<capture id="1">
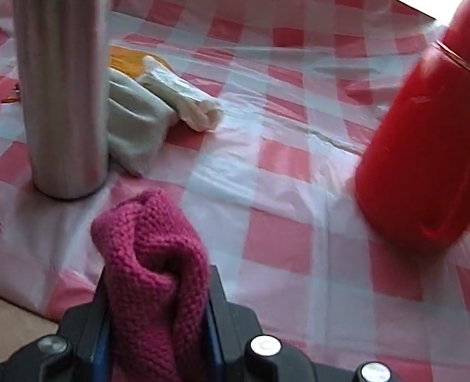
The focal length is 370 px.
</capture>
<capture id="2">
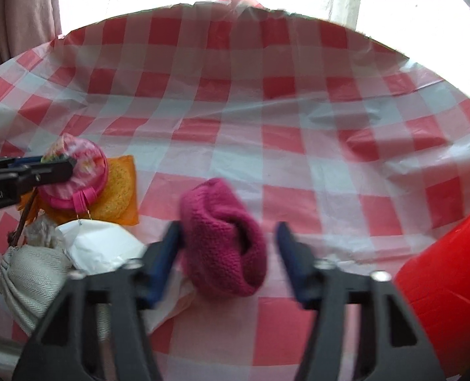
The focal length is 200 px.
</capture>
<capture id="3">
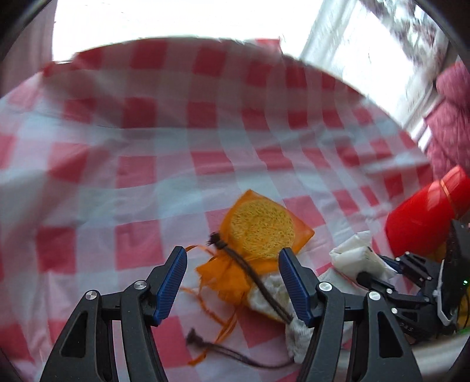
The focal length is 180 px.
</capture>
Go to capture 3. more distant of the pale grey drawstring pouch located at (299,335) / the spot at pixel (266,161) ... the spot at pixel (266,161)
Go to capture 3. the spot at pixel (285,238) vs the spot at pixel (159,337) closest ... the spot at pixel (159,337)
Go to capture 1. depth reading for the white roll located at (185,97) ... 31.9cm
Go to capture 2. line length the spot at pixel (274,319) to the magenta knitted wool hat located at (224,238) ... 8.3cm
